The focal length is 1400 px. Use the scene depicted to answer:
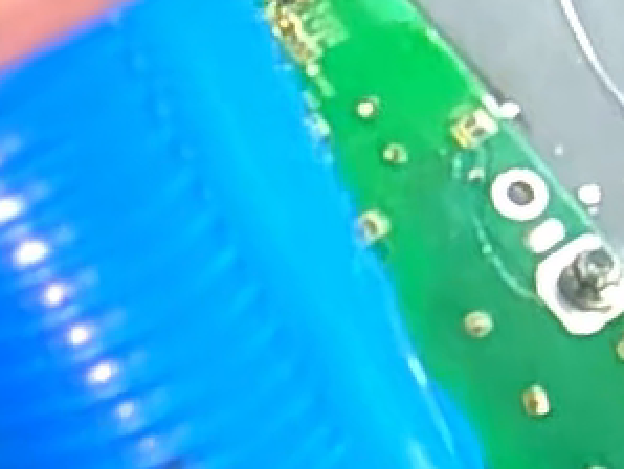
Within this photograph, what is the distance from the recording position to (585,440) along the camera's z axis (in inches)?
5.95

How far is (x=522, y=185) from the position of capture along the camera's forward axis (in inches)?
6.37

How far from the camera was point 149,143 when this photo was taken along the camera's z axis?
62mm

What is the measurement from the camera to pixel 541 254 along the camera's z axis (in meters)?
0.159
